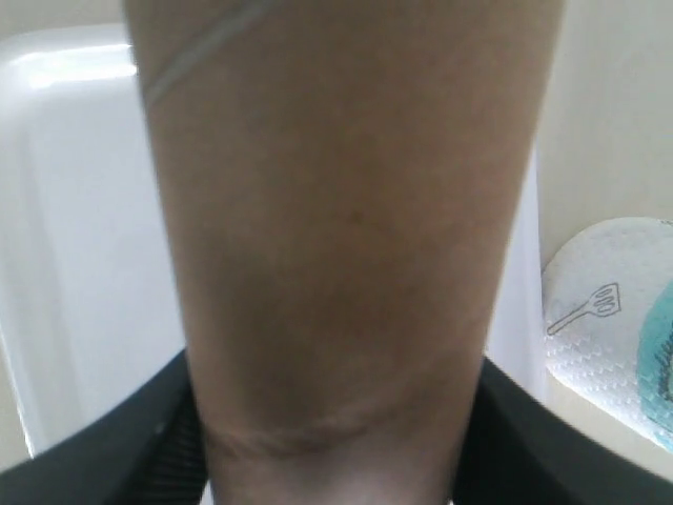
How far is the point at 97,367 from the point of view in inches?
7.28

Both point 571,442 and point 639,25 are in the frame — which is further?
point 639,25

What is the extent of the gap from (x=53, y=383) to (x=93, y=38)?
0.384 feet

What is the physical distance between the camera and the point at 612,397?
183 mm

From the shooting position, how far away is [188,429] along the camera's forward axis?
0.09 m

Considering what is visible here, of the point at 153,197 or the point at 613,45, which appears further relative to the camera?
the point at 613,45

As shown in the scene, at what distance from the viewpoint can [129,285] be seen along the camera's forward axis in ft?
0.60

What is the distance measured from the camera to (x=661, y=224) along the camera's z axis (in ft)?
0.65

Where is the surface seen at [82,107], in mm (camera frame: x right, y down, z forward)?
(-82, -40, 170)

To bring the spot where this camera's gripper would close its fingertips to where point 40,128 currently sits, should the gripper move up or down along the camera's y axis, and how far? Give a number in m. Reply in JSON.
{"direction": "up", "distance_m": 0.065}

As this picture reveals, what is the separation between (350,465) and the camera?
0.272ft

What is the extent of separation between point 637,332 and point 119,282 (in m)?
0.17

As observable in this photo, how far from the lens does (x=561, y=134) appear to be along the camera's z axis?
0.21 metres

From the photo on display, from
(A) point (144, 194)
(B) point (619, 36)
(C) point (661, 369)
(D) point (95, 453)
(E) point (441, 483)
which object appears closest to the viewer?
(D) point (95, 453)

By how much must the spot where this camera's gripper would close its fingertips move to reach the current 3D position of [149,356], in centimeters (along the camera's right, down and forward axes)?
(-6.6, 1.3, 6.9)

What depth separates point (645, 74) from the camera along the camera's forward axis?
0.21 metres

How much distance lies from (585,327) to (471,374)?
0.12m

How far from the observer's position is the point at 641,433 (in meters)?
0.18

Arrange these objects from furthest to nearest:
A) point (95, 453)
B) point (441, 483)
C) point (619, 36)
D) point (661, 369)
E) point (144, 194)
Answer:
point (619, 36)
point (144, 194)
point (661, 369)
point (441, 483)
point (95, 453)

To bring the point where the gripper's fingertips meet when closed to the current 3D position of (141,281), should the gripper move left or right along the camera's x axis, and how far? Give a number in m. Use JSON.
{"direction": "left", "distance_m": 0.068}

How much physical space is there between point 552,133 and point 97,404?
0.20 m

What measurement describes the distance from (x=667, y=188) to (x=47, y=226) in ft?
0.80

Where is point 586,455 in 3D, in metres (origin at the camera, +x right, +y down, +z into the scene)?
(0.034, 0.031, 0.072)

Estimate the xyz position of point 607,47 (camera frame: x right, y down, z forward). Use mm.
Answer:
(109, -73, 209)

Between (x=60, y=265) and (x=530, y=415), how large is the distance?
156 mm

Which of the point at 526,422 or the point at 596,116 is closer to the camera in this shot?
the point at 526,422

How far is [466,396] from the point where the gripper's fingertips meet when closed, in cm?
3.8
